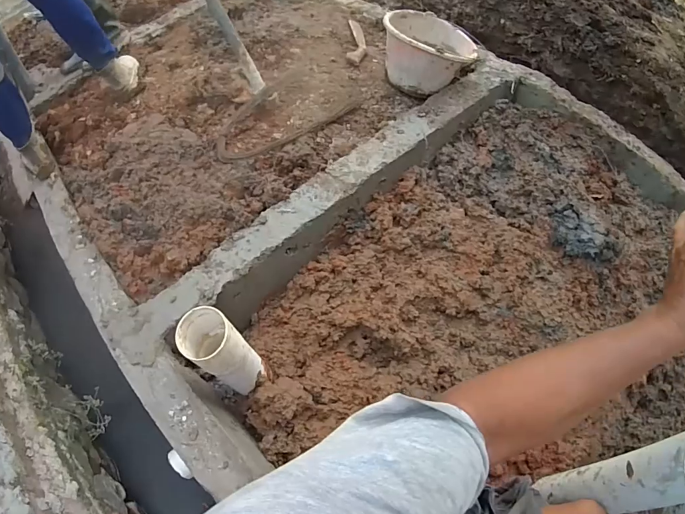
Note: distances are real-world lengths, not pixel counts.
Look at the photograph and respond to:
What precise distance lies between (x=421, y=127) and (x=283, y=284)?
1.764 feet

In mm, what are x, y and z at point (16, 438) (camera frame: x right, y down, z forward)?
(-843, 476, 755)

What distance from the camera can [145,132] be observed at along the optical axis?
1.040 m

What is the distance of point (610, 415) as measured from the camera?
0.752 meters

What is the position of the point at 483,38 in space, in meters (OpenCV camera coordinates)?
(0.926, -1.370, 2.249)

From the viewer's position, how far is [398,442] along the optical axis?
9.59 inches

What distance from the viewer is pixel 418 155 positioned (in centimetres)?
104.7

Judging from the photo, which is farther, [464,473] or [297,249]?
[297,249]

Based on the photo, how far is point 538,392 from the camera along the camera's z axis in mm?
268

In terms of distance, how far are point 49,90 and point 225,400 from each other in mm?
1584

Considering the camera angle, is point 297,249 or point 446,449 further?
point 297,249

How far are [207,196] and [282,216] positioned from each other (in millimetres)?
183

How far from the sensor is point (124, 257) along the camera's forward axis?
834mm

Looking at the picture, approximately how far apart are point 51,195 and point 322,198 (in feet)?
2.634

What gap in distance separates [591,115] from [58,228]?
63.21 inches

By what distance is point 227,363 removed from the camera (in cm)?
66.5

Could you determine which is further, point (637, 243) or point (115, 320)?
point (637, 243)

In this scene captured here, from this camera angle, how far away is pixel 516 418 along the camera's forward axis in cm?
26.9

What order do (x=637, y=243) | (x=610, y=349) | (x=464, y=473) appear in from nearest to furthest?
(x=464, y=473)
(x=610, y=349)
(x=637, y=243)

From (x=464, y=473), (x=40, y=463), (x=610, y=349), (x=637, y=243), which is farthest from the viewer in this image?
(x=637, y=243)

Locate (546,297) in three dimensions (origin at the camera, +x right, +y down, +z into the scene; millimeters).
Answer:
(469, 86, 863)

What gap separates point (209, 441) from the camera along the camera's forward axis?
656 mm

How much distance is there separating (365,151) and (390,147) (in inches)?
2.53
